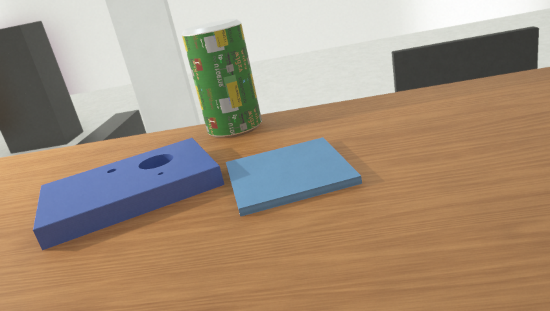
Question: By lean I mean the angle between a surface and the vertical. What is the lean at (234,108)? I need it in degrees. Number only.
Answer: 0

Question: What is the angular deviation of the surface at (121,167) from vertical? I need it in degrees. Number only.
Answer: 90

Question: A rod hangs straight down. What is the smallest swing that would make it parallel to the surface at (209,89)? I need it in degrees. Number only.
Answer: 0

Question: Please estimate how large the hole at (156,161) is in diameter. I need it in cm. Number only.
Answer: 3

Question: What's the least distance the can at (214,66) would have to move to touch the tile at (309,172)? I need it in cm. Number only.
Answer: 8

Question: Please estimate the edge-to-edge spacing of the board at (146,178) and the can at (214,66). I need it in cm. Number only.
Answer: 4

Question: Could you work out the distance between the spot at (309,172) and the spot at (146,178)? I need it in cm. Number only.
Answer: 14

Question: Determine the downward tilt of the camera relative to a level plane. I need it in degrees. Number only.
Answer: 22

